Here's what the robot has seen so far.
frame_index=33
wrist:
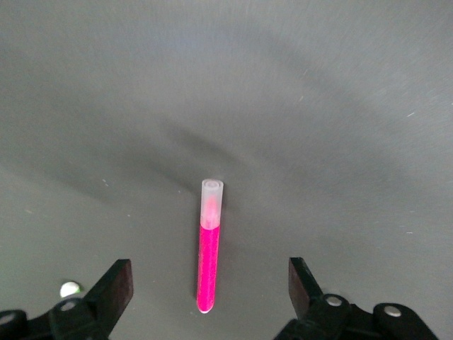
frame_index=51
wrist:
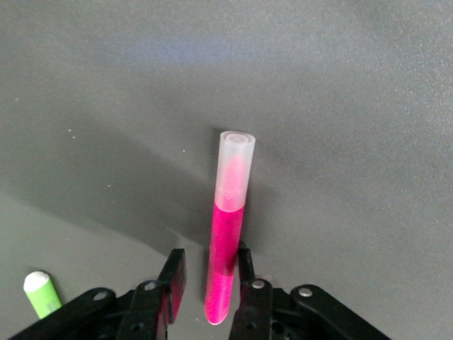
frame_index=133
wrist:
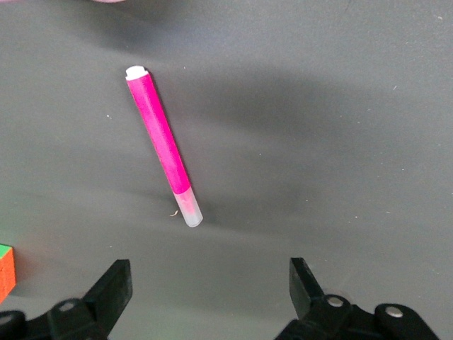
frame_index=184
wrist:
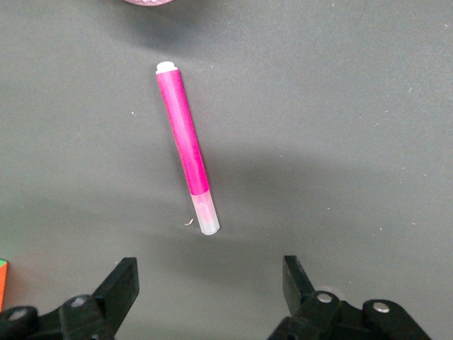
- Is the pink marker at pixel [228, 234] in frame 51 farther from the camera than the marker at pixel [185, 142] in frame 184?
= No
